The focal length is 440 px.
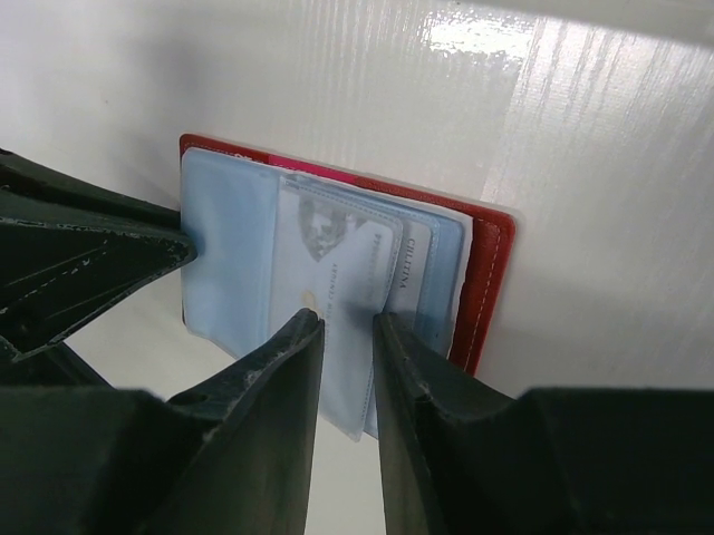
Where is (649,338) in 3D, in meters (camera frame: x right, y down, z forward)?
(0.080, 0.020, 0.118)

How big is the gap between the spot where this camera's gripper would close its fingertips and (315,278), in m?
0.029

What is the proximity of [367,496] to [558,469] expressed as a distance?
19.0 cm

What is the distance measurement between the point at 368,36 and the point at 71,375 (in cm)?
35.3

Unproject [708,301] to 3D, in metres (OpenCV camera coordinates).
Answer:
(0.089, 0.009, 0.109)

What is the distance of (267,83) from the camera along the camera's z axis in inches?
6.76

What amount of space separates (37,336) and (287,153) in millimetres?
124

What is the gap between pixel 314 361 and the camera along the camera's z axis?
0.121 meters

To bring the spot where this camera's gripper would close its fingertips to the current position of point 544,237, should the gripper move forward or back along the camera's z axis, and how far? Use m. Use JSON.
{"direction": "back", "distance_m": 0.022}

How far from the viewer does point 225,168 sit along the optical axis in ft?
0.616

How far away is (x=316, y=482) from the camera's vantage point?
0.214 m

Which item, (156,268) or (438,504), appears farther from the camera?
(156,268)

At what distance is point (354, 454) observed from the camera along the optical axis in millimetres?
194

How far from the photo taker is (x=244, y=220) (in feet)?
0.619

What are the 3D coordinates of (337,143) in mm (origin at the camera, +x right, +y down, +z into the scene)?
(-6, -44, 160)

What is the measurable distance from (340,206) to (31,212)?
0.369 ft

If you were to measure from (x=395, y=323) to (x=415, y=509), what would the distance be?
60 millimetres

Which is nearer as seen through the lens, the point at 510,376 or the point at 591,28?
the point at 591,28

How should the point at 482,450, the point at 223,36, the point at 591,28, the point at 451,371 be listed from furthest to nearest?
the point at 223,36
the point at 591,28
the point at 451,371
the point at 482,450

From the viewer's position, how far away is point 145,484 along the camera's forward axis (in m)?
0.032

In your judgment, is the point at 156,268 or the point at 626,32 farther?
the point at 156,268

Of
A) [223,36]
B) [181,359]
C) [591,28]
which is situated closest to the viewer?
[591,28]

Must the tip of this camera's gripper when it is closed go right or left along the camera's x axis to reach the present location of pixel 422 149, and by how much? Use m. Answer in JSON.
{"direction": "right", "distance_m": 0.025}

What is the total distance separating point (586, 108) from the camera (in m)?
0.114

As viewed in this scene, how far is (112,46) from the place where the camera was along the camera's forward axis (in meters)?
0.224

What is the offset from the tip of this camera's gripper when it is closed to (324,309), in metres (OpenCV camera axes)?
(-0.009, -0.001, 0.023)

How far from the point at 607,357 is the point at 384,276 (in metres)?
0.072
